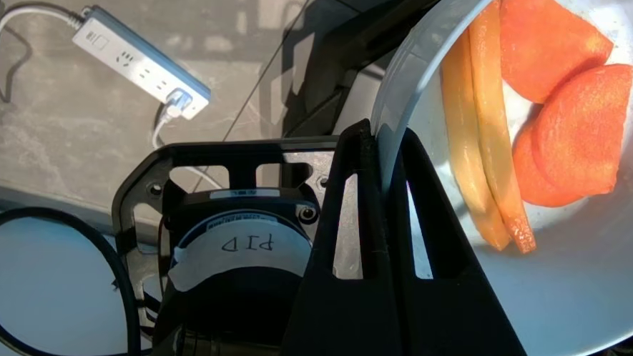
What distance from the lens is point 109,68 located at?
749mm

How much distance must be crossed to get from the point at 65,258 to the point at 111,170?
7.68 inches

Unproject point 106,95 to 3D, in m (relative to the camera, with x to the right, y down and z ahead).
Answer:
(-0.349, -0.138, 0.785)

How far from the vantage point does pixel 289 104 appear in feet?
2.721

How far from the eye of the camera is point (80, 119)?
819 millimetres

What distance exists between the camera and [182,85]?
75.1 centimetres

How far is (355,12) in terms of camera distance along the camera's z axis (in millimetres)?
713

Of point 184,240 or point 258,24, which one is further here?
point 258,24

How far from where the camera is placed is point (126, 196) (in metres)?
0.283

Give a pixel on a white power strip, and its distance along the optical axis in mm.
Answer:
(139, 62), 715 mm

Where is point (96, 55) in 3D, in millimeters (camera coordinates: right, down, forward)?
(-325, -182, 697)

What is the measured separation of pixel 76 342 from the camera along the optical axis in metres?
0.826

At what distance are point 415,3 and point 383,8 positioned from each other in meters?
0.150

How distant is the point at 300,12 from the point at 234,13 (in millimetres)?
99

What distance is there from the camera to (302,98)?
82.3 centimetres

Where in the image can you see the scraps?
[551,111]

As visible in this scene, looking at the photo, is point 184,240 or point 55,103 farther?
point 55,103

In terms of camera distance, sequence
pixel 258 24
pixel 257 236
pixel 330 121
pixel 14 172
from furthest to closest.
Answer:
pixel 14 172 > pixel 258 24 > pixel 330 121 > pixel 257 236

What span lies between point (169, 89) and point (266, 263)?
22.87 inches
